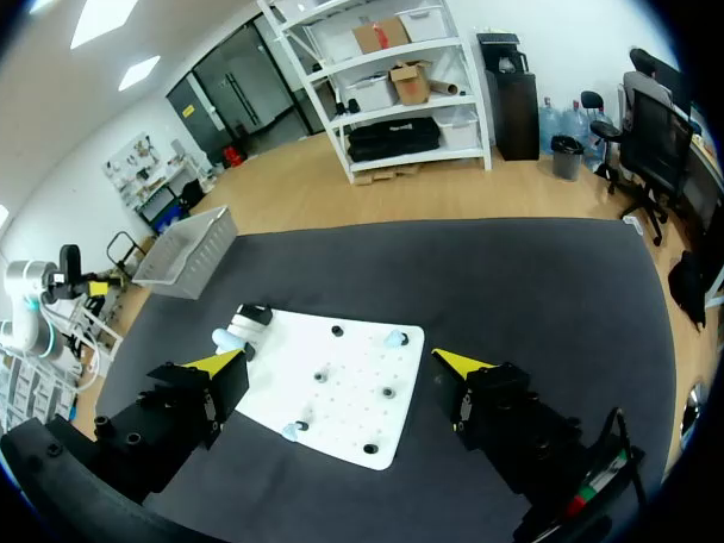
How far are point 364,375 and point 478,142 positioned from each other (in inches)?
70.78

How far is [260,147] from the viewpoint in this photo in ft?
11.831

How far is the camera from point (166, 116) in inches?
109.90

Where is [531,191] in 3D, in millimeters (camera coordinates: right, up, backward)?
(1090, 501, -1285)

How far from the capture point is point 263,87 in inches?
106.92

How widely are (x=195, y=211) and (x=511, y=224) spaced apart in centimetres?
411.1

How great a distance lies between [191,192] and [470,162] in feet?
13.409

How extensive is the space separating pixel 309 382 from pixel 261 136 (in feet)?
13.872

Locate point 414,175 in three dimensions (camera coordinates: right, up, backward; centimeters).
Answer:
(40.5, 71.9, -178.0)

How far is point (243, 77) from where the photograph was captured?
8.408 feet

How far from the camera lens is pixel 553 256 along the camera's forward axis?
0.860 ft

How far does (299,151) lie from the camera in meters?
3.060

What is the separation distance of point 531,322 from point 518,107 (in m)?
1.744

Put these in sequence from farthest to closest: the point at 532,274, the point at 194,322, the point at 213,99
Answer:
the point at 213,99, the point at 194,322, the point at 532,274

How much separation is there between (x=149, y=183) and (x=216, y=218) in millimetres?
4103

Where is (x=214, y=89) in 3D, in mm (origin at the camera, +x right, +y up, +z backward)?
(-2261, 2857, -2674)

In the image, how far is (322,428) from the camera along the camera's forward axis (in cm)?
22.9

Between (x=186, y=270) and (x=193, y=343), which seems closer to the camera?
(x=193, y=343)

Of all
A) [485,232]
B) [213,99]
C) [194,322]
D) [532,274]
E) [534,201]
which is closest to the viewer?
[532,274]

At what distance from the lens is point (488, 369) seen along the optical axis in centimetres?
7.9

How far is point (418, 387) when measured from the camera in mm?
233

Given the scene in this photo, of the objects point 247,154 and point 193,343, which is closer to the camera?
point 193,343
